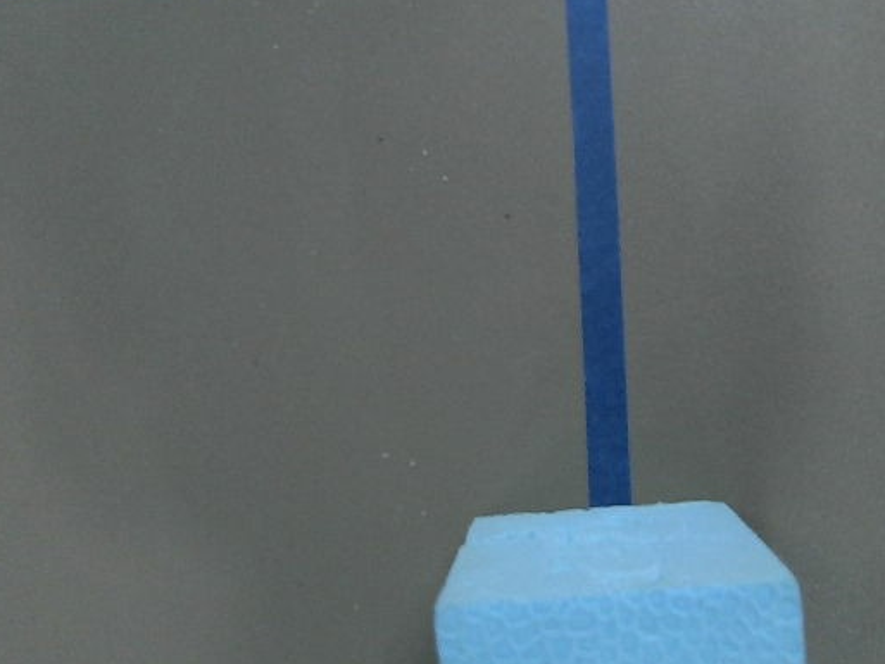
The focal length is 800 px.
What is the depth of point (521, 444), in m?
0.191
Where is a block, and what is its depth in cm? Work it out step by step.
Location: (656, 601)
Edge pixels: (439, 599), (799, 599)
Size in pixels = 799 − 439 = 360 px
Actual size ≈ 5.7 cm
Depth = focal length × actual size ÷ size in pixels = 800 × 5.7 ÷ 360 = 12.7 cm
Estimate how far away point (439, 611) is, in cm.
12.8
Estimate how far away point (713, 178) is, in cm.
19.1
